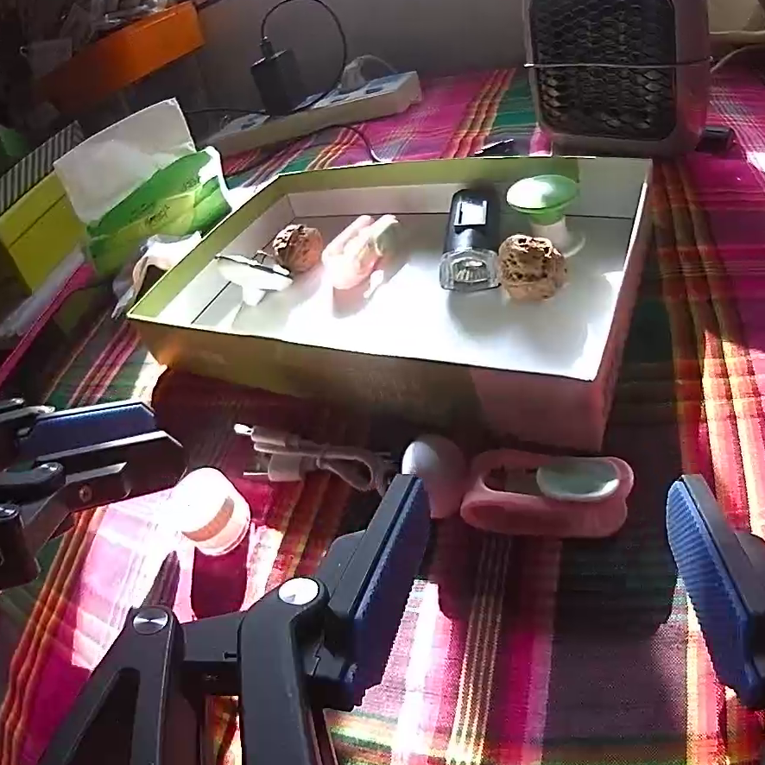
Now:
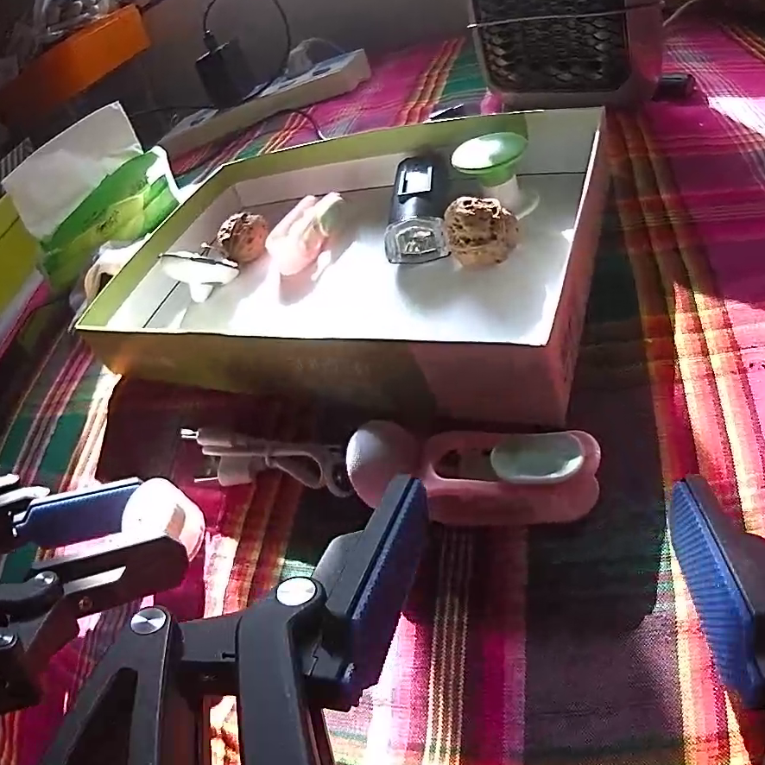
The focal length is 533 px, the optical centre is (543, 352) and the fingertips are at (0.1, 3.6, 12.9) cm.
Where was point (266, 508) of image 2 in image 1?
[313, 505]
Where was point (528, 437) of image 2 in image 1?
[569, 460]
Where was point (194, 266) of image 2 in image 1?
[249, 271]
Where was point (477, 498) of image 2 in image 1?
[518, 510]
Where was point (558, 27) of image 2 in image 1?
[611, 75]
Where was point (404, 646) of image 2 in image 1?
[439, 638]
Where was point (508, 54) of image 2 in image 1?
[562, 97]
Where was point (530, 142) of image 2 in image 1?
[581, 187]
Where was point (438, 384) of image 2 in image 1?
[487, 406]
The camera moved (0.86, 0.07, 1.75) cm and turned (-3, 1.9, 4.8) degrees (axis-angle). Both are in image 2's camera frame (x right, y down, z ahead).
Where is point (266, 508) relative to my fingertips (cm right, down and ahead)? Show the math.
Same point in image 1: (313, 505)
Lens distortion: too large to triangulate
Depth ≈ 15.2 cm
Right of the camera ≈ -9.0 cm
Down from the camera ≈ 5.1 cm
From the fingertips = (right, down, depth) - fingertips = (-9.0, 5.1, 15.2) - (0.1, 3.6, 12.9) = (-9.1, 1.5, 2.3) cm
Would closing now pinch that exact spot? no
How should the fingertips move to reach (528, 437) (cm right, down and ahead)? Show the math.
Same point in image 1: (569, 460)
Lens distortion: small
Without the rotation = (569, 460) rotated by (3, -1.9, -4.8) degrees = (559, 429)
Shift in x = 559 - 528 = 31 px
Pixels from centre = 559 - 543 = 16 px
Depth = (focal length * move right - pixels from centre * move ahead) / shift = (533 * 0.86 - 16 * 1.75) / 31 = (458.38 - 28) / 31 = 430.38 / 31 = 13.9 cm
Right of the camera = (x - centre x) * depth / focal length = (528 - 543) * 13.9 / 533 = -0.4 cm
Down from the camera = (y - centre y) * depth / focal length = (437 - 352) * 13.9 / 533 = 2.2 cm
From the fingertips = (right, down, depth) - fingertips = (-0.4, 2.2, 13.9) - (0.1, 3.6, 12.9) = (-0.5, -1.4, 1.0) cm
Would closing now pinch that exact spot? maybe
